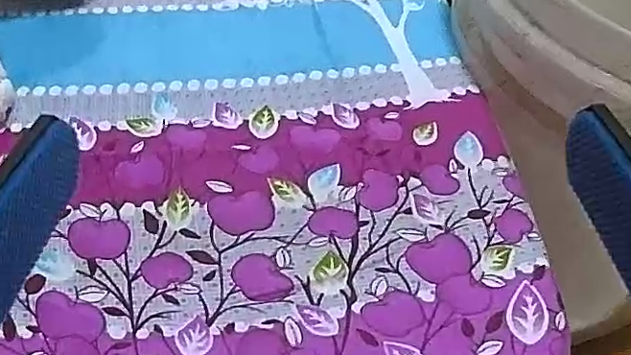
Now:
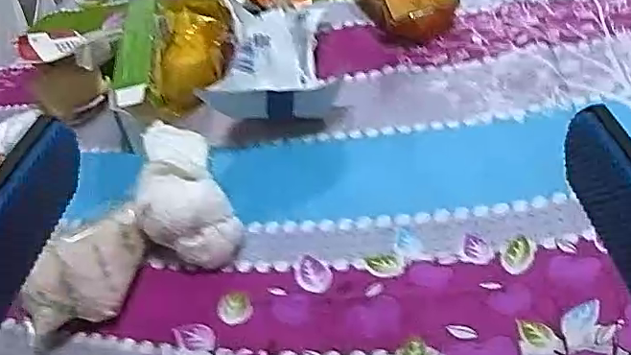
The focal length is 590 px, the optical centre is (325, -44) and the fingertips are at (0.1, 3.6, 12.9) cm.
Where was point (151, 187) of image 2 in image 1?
out of view
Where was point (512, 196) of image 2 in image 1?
[257, 73]
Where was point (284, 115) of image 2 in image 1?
out of view
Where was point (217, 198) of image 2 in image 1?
out of view
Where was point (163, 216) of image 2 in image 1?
out of view
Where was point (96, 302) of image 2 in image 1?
out of view
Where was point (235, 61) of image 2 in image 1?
out of view
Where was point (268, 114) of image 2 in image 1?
out of view
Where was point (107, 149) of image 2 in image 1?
out of view
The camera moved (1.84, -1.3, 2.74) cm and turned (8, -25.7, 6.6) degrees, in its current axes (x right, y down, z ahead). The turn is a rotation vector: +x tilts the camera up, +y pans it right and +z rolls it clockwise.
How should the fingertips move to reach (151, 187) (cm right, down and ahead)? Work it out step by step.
Match in image 1: out of view, so can't triangulate
Estimated depth ≈ 23.9 cm
Right of the camera ≈ -7.7 cm
Down from the camera ≈ 10.2 cm
From the fingertips = (right, down, depth) - fingertips = (-7.7, 10.2, 23.9) - (0.1, 3.6, 12.9) = (-7.8, 6.6, 11.0) cm
Between the fingers? no
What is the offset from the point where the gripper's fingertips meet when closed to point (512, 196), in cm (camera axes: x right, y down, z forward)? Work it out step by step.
Match in image 1: (257, 73)
Lens distortion: too large to triangulate
Estimated depth ≈ 23.7 cm
Right of the camera ≈ 8.3 cm
Down from the camera ≈ 10.6 cm
From the fingertips = (right, down, depth) - fingertips = (8.3, 10.6, 23.7) - (0.1, 3.6, 12.9) = (8.2, 7.0, 10.8) cm
Between the fingers? no
